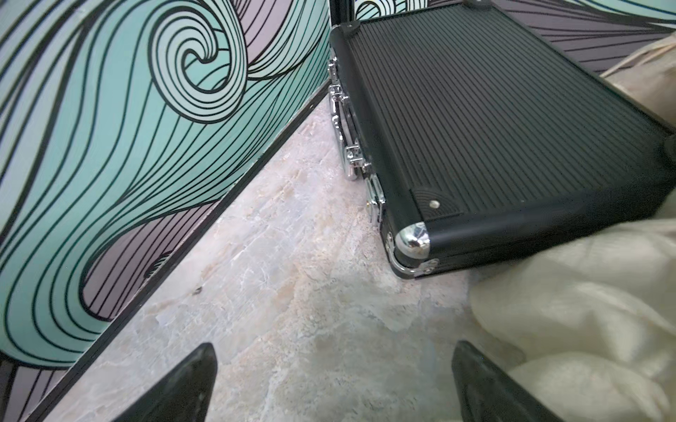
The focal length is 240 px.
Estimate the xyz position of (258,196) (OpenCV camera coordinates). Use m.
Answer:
(-0.080, -0.016, 0.247)

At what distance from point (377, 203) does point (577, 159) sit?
0.421ft

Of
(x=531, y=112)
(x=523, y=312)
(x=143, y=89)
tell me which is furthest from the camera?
(x=143, y=89)

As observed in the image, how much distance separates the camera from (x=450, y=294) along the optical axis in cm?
17.5

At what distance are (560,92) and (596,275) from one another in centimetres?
14.3

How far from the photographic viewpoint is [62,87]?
163mm

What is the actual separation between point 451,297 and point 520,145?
111 mm

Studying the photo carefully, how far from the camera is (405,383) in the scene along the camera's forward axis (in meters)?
0.15

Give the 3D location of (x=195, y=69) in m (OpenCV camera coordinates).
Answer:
(-0.137, -0.133, 0.232)

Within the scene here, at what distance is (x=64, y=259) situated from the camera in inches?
7.69

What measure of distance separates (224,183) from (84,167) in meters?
0.13

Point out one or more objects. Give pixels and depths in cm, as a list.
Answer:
- black case (493, 120): 17.8 cm
- table (274, 292): 19.2 cm

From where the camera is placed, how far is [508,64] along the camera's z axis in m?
0.21

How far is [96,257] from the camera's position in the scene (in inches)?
8.43

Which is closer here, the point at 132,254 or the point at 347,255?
the point at 347,255

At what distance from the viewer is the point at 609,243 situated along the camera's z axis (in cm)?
12.0

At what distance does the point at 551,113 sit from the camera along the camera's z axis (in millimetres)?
174

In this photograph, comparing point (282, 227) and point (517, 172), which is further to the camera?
point (282, 227)
